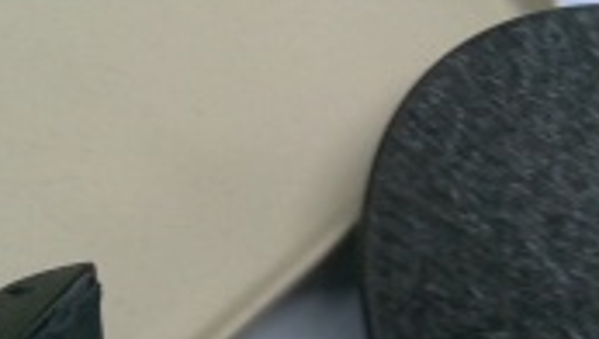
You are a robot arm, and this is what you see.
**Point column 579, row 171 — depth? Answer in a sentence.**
The image puts point column 579, row 171 at a depth of 0.186m.

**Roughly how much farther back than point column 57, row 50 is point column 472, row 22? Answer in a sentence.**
Measured from the camera, point column 472, row 22 sits behind point column 57, row 50 by 0.034m.

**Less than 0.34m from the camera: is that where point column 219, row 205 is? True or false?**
true

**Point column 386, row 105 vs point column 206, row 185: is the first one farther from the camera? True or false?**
true

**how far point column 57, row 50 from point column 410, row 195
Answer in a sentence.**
distance from point column 57, row 50 to point column 410, row 195 is roughly 0.101m

